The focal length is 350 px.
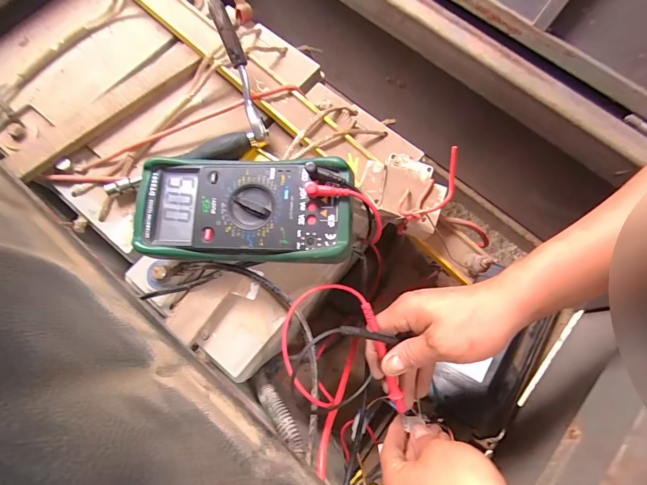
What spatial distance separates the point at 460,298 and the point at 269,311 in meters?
0.184

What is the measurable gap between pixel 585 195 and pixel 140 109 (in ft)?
2.249

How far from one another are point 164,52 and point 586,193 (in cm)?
67.6

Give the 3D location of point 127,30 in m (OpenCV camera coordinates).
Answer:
(-0.260, -0.282, 0.477)

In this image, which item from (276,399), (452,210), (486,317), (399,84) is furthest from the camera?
(452,210)

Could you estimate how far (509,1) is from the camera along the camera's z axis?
0.350 m

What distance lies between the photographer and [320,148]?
0.383 m

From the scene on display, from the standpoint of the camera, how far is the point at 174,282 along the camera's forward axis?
36.9cm

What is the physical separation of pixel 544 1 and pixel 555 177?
34.0 centimetres

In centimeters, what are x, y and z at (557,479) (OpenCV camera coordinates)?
(18.7, 18.9, 27.9)

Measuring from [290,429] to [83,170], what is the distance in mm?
362

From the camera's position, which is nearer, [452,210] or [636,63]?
[636,63]

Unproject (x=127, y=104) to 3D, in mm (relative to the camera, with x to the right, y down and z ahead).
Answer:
(-225, -159, 413)

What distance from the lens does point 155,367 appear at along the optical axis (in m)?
0.178

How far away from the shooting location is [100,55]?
45.7 cm

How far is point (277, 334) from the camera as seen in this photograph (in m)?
0.358

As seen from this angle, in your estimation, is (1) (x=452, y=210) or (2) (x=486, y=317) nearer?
(2) (x=486, y=317)

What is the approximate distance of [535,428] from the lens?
0.411 metres

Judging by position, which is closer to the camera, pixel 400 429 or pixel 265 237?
pixel 265 237

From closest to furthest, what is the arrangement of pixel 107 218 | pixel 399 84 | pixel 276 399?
pixel 276 399 → pixel 107 218 → pixel 399 84

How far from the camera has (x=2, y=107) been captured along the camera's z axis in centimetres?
40.8

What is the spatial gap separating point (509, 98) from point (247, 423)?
368 mm

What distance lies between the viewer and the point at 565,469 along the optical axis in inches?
10.96
